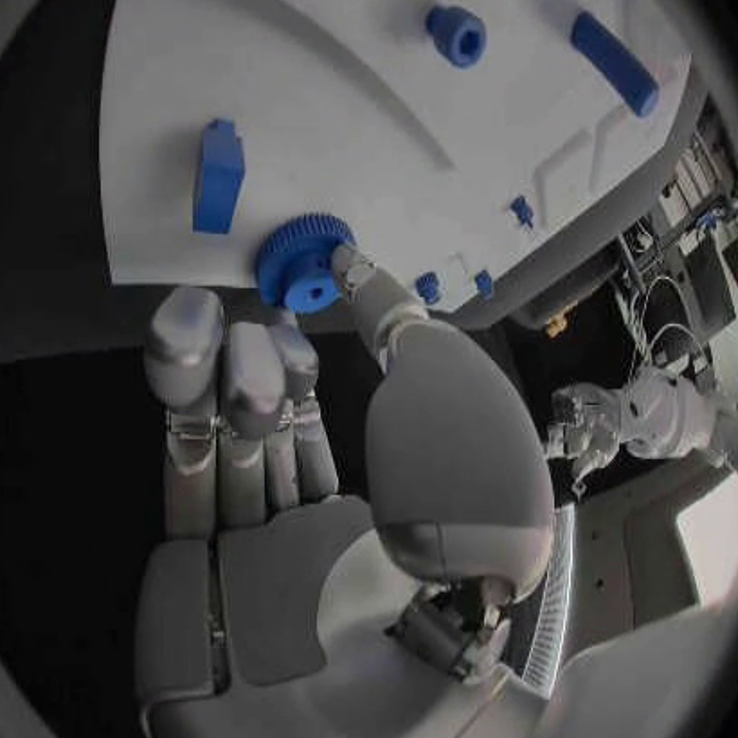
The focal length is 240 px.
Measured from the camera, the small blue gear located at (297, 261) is 0.12 metres away.
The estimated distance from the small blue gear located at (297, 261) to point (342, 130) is 0.06 metres.
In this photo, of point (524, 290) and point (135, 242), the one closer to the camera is point (135, 242).
